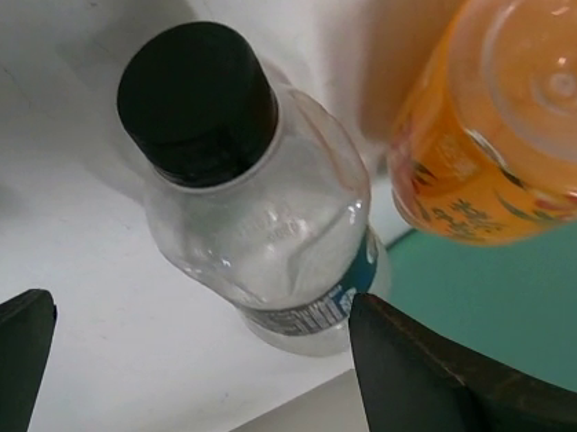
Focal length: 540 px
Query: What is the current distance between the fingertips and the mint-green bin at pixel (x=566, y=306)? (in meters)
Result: about 0.218 meters
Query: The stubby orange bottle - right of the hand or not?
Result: yep
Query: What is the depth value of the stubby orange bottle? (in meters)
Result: about 0.123 meters
